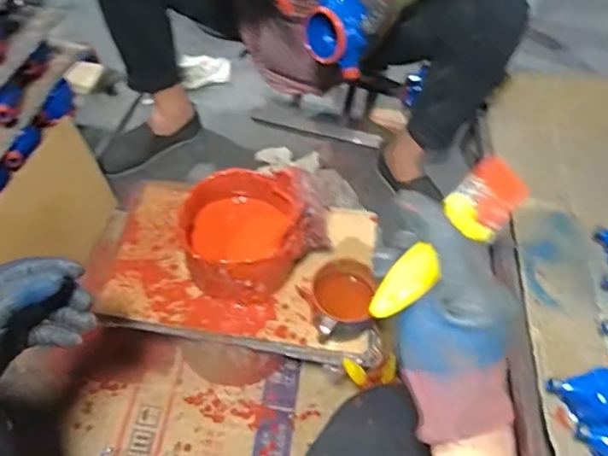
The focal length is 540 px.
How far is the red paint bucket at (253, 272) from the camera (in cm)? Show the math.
Opposite edges: (240, 168), (241, 302)
Real span across the view ~ 19.4 cm
Span in the image = sqrt((241 - 240)**2 + (302 - 168)**2) = 134 px
Depth = focal length * real span / span in the image = 540 * 19.4 / 134 = 78.2 cm
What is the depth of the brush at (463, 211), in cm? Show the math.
Opposite edges: (515, 172), (371, 317)
Real span across the view ~ 13.2 cm
Span in the image = sqrt((515 - 371)**2 + (317 - 172)**2) = 204 px
Depth = focal length * real span / span in the image = 540 * 13.2 / 204 = 34.9 cm
